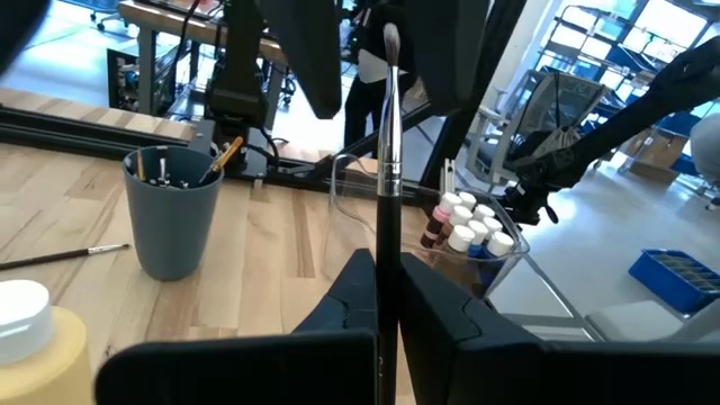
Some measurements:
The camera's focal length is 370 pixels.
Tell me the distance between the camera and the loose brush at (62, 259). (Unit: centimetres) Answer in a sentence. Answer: From the lens, the loose brush at (62, 259) is about 36.4 centimeters away.
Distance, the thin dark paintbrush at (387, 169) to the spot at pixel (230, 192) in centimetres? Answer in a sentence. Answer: The thin dark paintbrush at (387, 169) and the spot at pixel (230, 192) are 49.8 centimeters apart.
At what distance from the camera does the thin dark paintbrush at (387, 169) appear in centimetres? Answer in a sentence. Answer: The thin dark paintbrush at (387, 169) is at a depth of 9.8 centimeters.
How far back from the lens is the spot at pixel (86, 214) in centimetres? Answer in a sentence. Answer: Looking through the camera, the spot at pixel (86, 214) is about 42.6 centimeters away.
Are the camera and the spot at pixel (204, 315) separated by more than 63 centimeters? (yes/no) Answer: No
